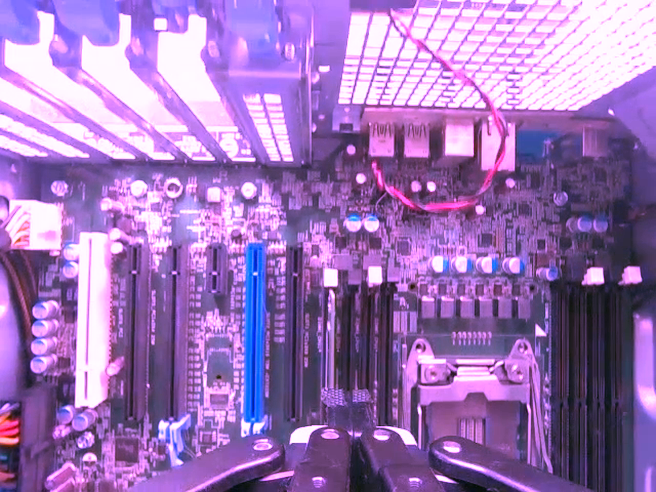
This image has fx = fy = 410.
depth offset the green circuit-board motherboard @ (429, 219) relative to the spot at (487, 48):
8.7 cm
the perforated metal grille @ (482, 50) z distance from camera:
13.3 cm
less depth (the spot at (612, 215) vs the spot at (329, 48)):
The spot at (329, 48)
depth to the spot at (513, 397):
21.0 cm
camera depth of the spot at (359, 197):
21.9 cm
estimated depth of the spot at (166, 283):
21.2 cm
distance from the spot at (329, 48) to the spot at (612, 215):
18.9 cm
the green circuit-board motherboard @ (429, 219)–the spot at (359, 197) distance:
4.0 cm
